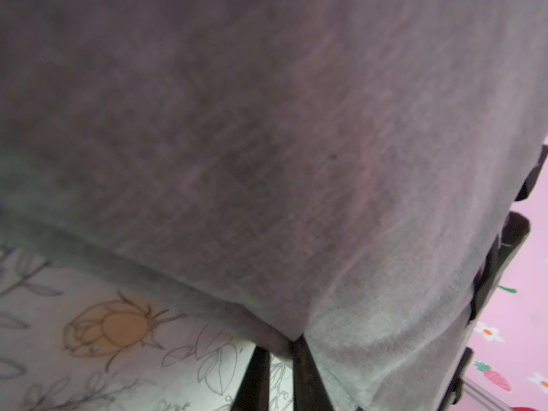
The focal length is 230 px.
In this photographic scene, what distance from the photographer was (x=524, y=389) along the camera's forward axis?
1.890 feet

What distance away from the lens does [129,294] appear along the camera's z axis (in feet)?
0.211

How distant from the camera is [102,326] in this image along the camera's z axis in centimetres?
6.3

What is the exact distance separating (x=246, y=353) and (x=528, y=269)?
65.1cm

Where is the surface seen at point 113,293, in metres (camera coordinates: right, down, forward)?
(-0.042, 0.022, 0.062)

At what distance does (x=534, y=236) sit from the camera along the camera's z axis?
418mm

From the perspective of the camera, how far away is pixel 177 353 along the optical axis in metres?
0.079

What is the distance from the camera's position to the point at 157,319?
0.233 ft

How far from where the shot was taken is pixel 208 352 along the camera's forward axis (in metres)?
0.087

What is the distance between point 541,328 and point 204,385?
767mm

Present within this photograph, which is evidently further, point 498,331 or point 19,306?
point 498,331

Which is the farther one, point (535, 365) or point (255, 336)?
point (535, 365)

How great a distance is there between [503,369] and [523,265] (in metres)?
0.366

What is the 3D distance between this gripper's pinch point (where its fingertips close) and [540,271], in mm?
641

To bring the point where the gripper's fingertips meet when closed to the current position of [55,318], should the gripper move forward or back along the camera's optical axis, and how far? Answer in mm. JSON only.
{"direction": "back", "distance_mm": 37}

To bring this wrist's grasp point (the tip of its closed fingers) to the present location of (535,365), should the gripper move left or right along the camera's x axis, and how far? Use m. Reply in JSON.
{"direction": "right", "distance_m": 0.648}

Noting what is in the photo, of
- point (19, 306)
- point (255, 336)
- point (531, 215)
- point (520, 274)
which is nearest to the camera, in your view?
point (19, 306)

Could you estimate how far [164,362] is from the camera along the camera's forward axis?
7.7cm

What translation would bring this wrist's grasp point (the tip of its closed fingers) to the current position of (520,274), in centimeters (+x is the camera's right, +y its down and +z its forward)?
(53.0, 8.6, 37.2)

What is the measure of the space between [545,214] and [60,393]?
0.640m

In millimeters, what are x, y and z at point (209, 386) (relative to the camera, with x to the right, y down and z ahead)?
(-26, 69, 92)

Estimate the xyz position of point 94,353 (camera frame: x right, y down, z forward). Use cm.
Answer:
(-4.9, 3.8, 6.3)

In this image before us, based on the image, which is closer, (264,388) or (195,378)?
(264,388)

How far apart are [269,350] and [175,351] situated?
0.033 m

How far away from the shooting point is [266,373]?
72 millimetres

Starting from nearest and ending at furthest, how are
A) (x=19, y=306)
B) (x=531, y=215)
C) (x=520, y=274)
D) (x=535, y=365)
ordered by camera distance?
(x=19, y=306)
(x=531, y=215)
(x=520, y=274)
(x=535, y=365)
